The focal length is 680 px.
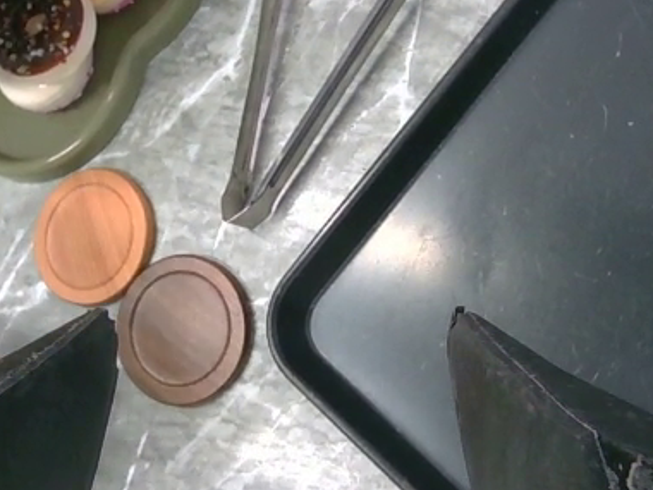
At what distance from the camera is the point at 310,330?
15.01 inches

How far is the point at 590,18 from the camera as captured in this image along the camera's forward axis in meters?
0.36

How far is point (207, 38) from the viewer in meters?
0.43

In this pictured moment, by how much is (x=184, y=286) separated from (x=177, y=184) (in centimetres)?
6.5

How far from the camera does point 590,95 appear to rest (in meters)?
0.35

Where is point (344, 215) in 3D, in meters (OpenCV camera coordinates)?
(0.009, -0.016, 0.361)

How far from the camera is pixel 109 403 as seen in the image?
0.14 metres

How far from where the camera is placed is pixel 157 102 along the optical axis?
0.44m

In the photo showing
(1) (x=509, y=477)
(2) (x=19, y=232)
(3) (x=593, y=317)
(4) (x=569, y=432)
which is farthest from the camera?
(2) (x=19, y=232)

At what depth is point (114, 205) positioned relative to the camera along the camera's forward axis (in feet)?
1.41

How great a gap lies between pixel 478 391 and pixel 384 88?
0.29 m

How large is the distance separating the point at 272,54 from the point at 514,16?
0.475 ft

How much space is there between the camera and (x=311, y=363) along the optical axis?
0.37m

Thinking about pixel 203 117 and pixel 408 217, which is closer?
pixel 408 217

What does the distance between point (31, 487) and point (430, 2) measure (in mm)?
349

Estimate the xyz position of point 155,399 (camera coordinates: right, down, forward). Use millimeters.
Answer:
(-103, 93, 403)

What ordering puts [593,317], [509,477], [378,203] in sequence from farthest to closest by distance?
[378,203] > [593,317] > [509,477]

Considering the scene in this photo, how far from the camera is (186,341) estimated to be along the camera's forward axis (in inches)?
15.82

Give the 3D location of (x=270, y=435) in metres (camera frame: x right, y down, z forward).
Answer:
(-0.032, 0.108, 0.382)

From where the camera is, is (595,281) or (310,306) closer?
(595,281)

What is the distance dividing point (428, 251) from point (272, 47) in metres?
0.16
